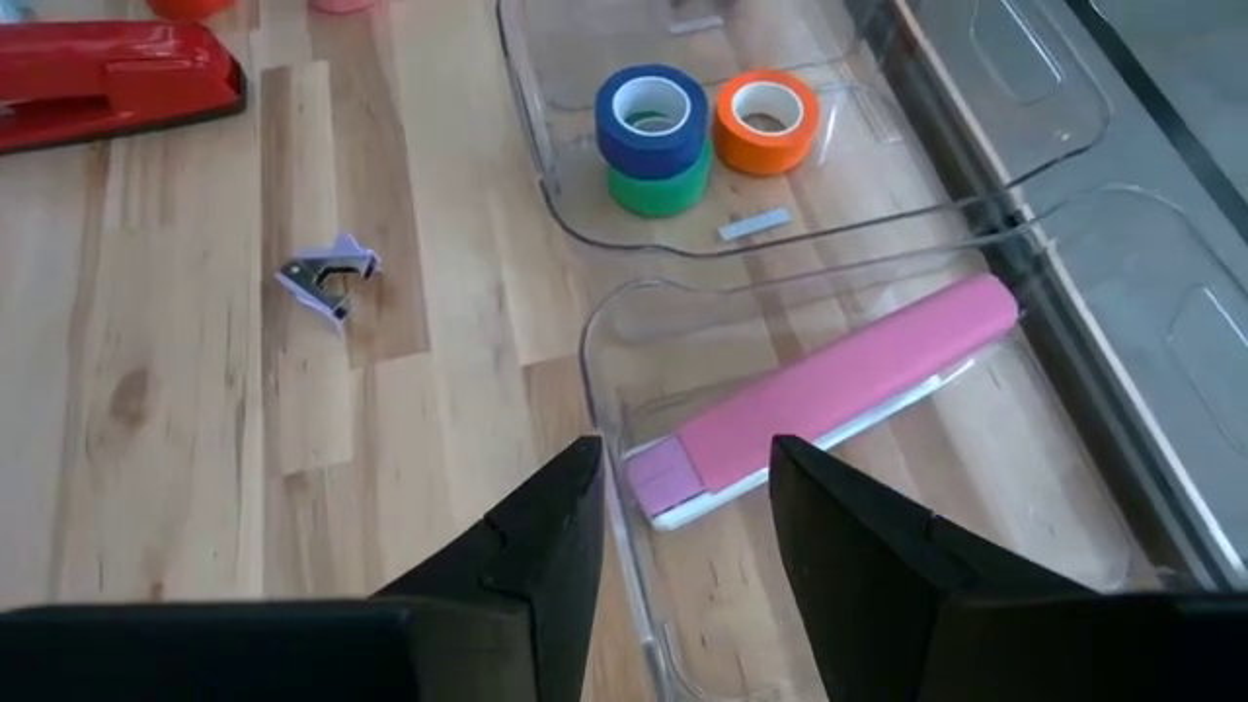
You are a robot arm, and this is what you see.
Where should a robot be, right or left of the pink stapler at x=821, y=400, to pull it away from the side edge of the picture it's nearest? left
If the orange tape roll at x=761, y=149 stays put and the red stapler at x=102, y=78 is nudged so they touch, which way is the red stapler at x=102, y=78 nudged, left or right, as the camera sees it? right
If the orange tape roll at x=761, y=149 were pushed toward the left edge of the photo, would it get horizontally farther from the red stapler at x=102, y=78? no
